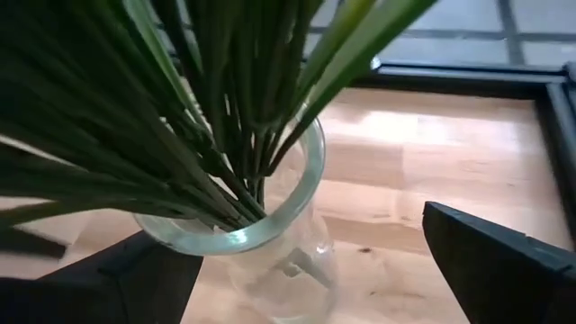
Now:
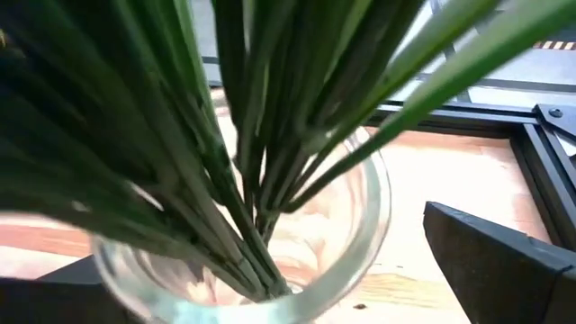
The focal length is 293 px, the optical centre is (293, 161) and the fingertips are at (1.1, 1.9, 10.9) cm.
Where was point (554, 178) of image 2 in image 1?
[571, 138]
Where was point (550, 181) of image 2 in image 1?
[566, 141]
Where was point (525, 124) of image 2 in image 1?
[548, 84]
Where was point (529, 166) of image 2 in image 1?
[549, 127]
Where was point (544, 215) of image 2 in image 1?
[557, 174]
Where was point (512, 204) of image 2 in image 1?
[524, 164]
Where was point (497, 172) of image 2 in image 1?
[514, 133]
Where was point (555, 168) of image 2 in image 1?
[572, 128]
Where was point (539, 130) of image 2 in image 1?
[566, 88]
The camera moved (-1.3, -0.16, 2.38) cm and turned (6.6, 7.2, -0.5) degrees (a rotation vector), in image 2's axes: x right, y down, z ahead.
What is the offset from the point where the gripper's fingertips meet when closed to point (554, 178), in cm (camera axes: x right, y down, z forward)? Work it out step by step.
In image 1: (571, 138)
Lens distortion: small
Corrected for the turn = (571, 138) rotated by (-6.6, -7.2, 0.5) degrees = (508, 174)
Disparity in x = 508 - 554 = -46 px
Pixels from centre = 508 - 293 = 215 px
Depth = (focal length · move right - pixels from centre · move ahead) / disparity = (293 · (-1.3) - 215 · 2.38) / (-46) = (-380.9 - 511.7) / (-46) = -892.6 / (-46) = 19.4 cm
Right of the camera ≈ 17.5 cm
Down from the camera ≈ 1.2 cm
Offset = (right, down, depth) - fingertips = (17.5, 1.2, 19.4) - (1.1, 1.9, 10.9) = (16.4, -0.7, 8.5) cm
If I closed now, would that point be between the fingertips? no
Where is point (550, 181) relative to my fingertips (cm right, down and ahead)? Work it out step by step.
In image 1: (566, 141)
Lens distortion: small
Corrected for the turn = (566, 141) rotated by (-6.6, -7.2, 0.5) degrees = (504, 177)
Disparity in x = 504 - 550 = -46 px
Pixels from centre = 504 - 293 = 211 px
Depth = (focal length · move right - pixels from centre · move ahead) / disparity = (293 · (-1.3) - 211 · 2.38) / (-46) = (-380.9 - 502.18) / (-46) = -883.08 / (-46) = 19.2 cm
Right of the camera ≈ 17.0 cm
Down from the camera ≈ 1.3 cm
Offset = (right, down, depth) - fingertips = (17.0, 1.3, 19.2) - (1.1, 1.9, 10.9) = (15.9, -0.6, 8.3) cm
If I closed now, would that point be between the fingertips? no
